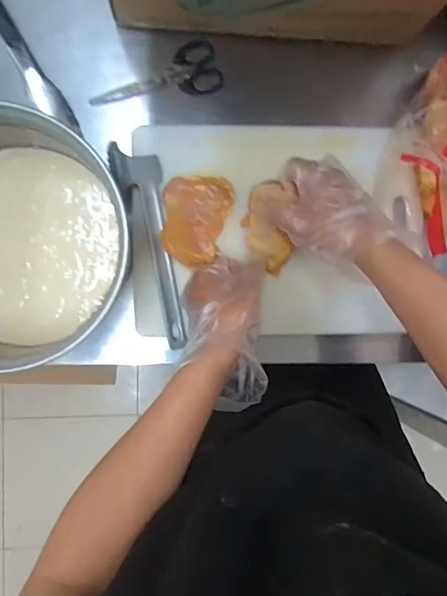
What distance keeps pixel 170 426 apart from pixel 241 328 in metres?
0.111

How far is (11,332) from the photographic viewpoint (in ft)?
1.584

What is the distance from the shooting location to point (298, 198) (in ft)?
1.507

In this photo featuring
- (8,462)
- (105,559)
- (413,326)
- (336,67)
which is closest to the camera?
(105,559)

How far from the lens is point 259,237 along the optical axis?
499 millimetres

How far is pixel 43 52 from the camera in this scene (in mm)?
510

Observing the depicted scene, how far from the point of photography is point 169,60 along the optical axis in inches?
20.32

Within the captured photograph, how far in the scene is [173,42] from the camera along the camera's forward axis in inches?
20.12

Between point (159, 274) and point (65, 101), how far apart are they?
0.766 feet

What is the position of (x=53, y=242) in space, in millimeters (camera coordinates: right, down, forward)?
(-202, -66, 509)

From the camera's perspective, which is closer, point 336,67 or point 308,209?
point 308,209

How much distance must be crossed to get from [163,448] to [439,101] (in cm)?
46.6

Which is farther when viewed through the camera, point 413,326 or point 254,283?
point 254,283

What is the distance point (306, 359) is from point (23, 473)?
106.8 cm

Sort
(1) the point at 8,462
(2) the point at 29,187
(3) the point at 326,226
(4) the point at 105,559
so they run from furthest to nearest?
1. (1) the point at 8,462
2. (2) the point at 29,187
3. (3) the point at 326,226
4. (4) the point at 105,559

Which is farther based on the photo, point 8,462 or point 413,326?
point 8,462

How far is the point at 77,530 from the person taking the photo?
0.308 m

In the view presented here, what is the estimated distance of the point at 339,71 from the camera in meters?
0.588

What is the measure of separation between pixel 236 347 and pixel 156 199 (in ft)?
0.688

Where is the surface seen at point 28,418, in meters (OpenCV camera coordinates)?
(-0.596, 0.367, 1.305)

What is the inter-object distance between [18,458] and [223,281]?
1.187m

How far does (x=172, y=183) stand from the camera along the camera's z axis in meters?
0.488

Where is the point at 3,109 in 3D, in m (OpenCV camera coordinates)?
(-0.200, -0.172, 0.389)
